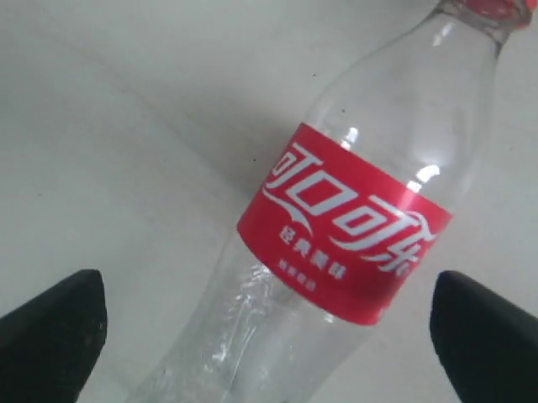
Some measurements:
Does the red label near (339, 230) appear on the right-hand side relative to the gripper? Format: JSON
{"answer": true}
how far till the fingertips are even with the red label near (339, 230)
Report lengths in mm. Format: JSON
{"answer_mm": 12}
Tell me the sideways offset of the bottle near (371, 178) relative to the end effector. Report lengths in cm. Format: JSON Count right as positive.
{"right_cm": 3}
